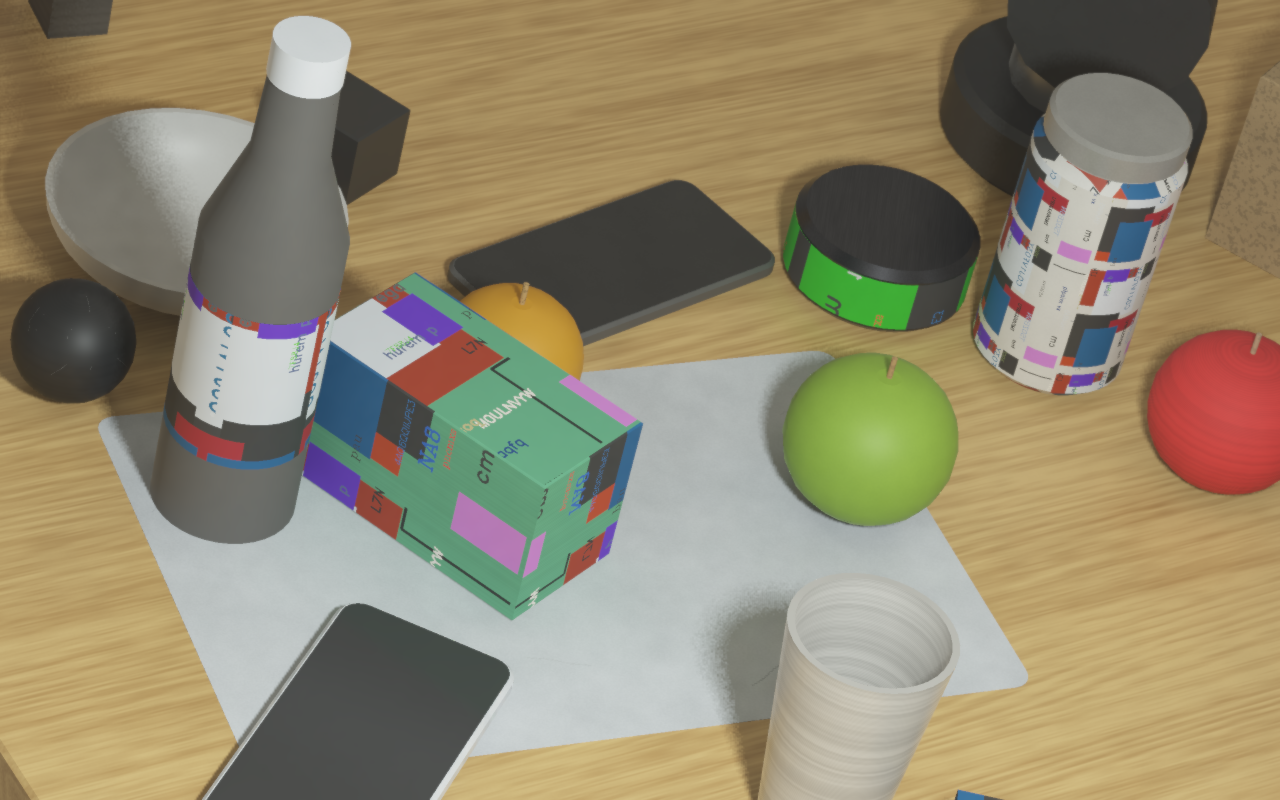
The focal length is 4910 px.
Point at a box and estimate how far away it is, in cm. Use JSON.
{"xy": [468, 446], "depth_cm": 196.0}
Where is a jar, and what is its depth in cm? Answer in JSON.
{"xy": [1083, 234], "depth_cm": 211.5}
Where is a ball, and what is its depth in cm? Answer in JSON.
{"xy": [73, 340], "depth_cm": 200.1}
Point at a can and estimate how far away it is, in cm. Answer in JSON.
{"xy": [881, 248], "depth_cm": 217.6}
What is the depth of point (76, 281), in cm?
201.9
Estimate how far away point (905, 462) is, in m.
2.037
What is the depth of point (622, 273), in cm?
216.8
